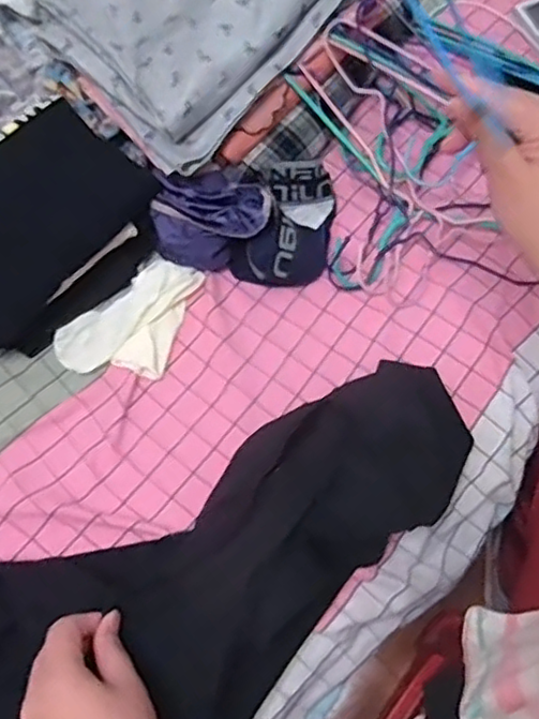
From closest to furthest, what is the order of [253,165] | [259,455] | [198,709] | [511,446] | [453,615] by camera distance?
[198,709], [259,455], [511,446], [253,165], [453,615]

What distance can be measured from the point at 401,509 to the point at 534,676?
0.19 metres

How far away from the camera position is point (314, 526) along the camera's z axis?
0.58 metres

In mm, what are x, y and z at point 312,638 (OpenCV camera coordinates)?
(37, 241, 585)

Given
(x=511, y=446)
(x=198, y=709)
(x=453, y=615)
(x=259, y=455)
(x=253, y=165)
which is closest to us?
(x=198, y=709)

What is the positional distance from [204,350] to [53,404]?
0.522ft

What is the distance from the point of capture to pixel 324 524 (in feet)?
1.89

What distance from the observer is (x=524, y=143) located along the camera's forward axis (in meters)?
0.41

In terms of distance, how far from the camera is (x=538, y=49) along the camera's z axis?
792 mm

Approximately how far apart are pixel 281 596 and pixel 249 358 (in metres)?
0.24

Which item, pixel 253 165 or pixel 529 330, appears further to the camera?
pixel 253 165

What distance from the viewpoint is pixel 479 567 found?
101.6 centimetres

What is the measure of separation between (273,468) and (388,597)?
0.517 ft

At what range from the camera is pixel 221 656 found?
53.4cm

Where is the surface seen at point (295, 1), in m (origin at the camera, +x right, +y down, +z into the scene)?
(0.026, -0.356, 0.672)

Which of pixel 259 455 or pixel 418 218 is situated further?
pixel 418 218

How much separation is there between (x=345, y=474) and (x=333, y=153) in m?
0.40

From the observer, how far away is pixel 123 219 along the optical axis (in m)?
0.73

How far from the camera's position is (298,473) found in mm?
580

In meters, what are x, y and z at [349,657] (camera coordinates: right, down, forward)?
(0.076, 0.279, 0.630)

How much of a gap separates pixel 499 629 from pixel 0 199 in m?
0.61

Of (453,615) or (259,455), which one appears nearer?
(259,455)

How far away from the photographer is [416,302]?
688mm
